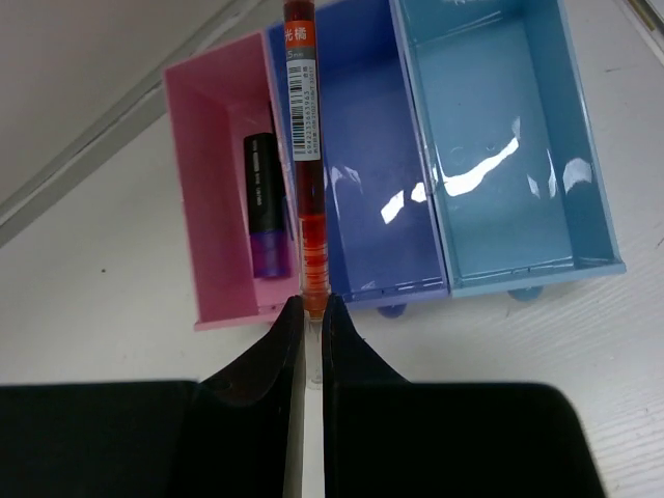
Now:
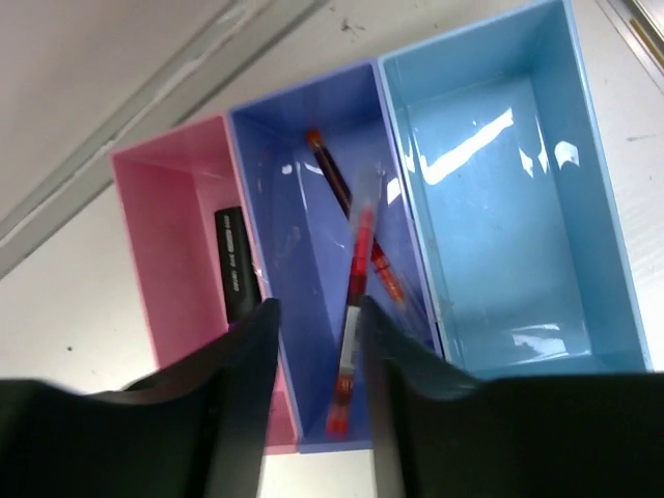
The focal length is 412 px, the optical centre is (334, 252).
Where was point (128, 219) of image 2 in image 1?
[174, 125]
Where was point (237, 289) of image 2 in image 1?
[259, 204]
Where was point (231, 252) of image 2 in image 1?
[257, 171]
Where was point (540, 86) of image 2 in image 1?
[530, 27]
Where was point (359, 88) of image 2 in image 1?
[376, 16]
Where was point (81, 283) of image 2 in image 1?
[119, 213]
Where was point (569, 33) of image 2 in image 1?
out of view
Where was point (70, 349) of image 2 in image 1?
[104, 273]
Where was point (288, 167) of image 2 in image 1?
hidden
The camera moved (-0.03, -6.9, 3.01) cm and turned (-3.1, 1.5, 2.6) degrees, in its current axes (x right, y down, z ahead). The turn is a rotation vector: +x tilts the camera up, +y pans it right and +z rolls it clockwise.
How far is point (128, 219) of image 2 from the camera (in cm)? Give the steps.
Same point in image 1: (174, 125)
Lens distortion: small
With the camera's turn undone = (174, 125) rotated by (3.1, -1.5, -2.6) degrees = (152, 107)
Disparity in y = 107 − 219 = -112 px
Pixels from centre = 107 − 252 = -145 px
Depth = (focal length × move down − pixels from centre × move ahead) / disparity = (412 × (-6.9) − (-145) × 3.01) / (-112) = (-2842.8 − (-436.45)) / (-112) = -2406.35 / (-112) = 21.5 cm
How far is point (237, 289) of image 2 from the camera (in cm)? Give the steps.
Same point in image 1: (259, 204)
Lens distortion: small
With the camera's turn undone = (259, 204) rotated by (3.1, -1.5, -2.6) degrees = (245, 185)
Disparity in y = 185 − 289 = -104 px
Pixels from centre = 185 − 252 = -67 px
Depth = (focal length × move down − pixels from centre × move ahead) / disparity = (412 × (-6.9) − (-67) × 3.01) / (-104) = (-2842.8 − (-201.67)) / (-104) = -2641.13 / (-104) = 25.4 cm
